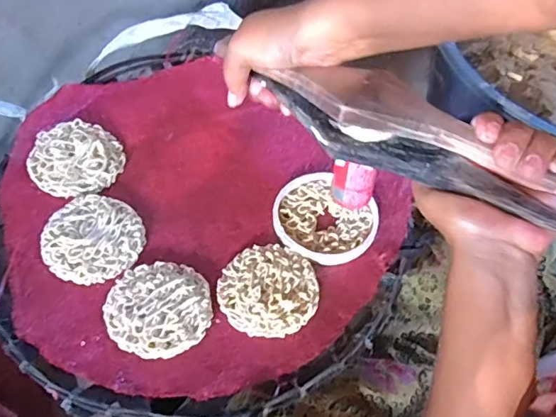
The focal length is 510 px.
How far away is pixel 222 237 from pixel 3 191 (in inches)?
7.44

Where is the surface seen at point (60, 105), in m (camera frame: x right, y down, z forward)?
(-0.203, -0.097, 0.485)

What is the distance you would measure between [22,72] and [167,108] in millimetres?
232

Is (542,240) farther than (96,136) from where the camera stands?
No

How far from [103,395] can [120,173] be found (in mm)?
190

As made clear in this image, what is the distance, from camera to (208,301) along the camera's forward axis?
0.392m

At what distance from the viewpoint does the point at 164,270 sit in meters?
0.404

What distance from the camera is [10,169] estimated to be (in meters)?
0.448

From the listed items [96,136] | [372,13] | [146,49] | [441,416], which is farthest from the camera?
[146,49]

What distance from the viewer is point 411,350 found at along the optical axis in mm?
457

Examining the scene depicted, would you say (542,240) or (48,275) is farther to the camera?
(48,275)

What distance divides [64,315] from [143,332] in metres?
0.063

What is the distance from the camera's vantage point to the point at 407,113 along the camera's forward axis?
35.1cm

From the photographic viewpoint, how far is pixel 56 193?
1.440 ft

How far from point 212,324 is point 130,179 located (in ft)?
0.504

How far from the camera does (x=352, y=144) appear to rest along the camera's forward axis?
1.197 feet

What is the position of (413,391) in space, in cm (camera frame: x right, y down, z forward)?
(10.6, 14.2, 39.9)

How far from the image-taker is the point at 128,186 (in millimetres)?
451

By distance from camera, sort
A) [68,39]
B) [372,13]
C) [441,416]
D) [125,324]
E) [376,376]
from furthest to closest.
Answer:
[68,39]
[376,376]
[125,324]
[372,13]
[441,416]

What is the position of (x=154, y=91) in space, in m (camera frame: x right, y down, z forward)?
(-0.123, -0.117, 0.515)

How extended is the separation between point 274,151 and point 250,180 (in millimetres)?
38

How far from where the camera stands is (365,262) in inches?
16.51

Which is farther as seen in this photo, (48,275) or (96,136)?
(96,136)
